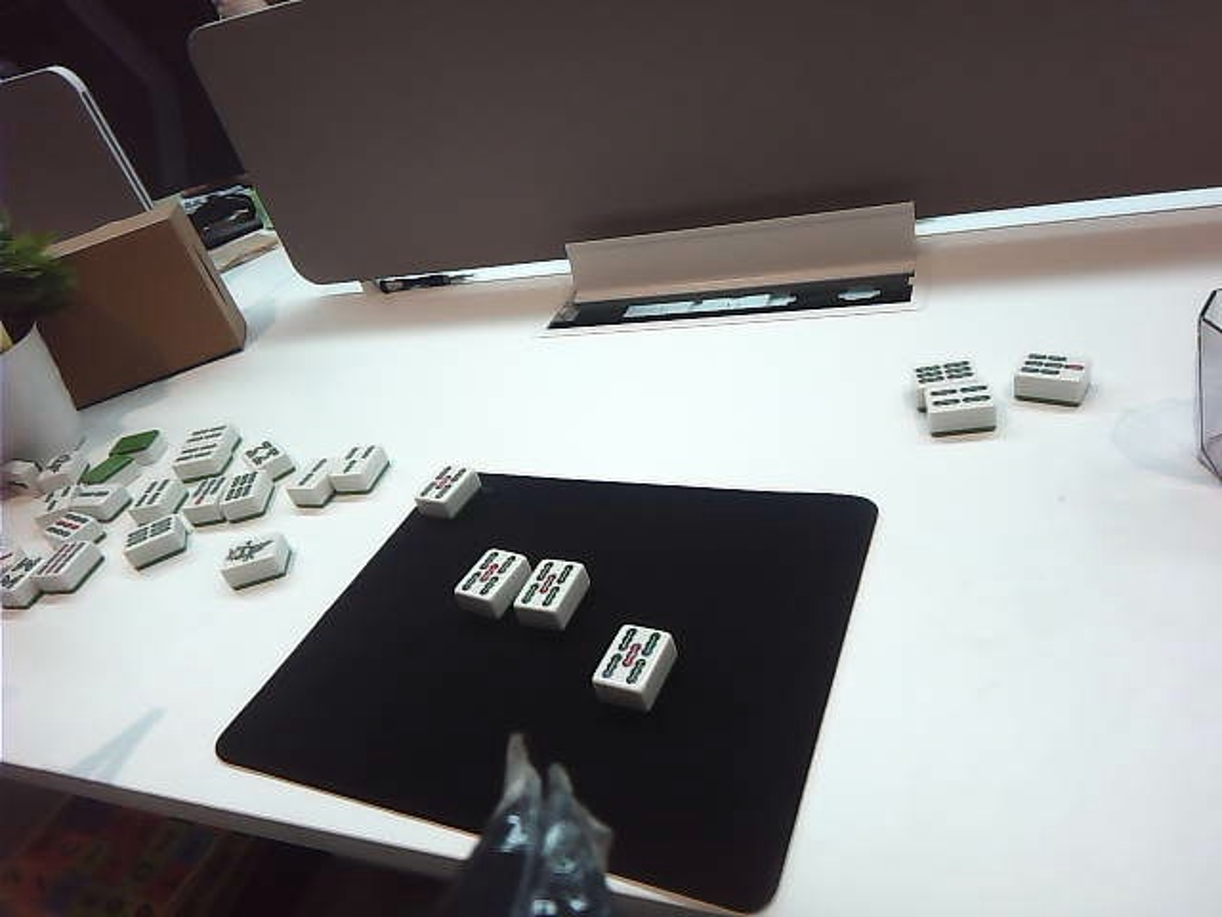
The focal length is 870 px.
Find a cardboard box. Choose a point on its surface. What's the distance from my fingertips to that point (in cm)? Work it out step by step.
Where the fingertips would meet: pixel (540, 794), depth: about 9.6 cm
Cardboard box: pixel (149, 314), depth: about 105.5 cm
Forward = object depth - fingertip depth = 105.5 - 9.6 = 95.9 cm
Right of the fingertips: about -56.1 cm
Down from the fingertips: about -20.8 cm
Distance = sqrt(forward^2 + right^2 + down^2) = sqrt(95.9^2 + (-56.1)^2 + (-20.8)^2) = 113.0 cm
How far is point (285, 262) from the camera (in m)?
1.371
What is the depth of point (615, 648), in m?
0.505
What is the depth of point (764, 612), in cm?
52.8
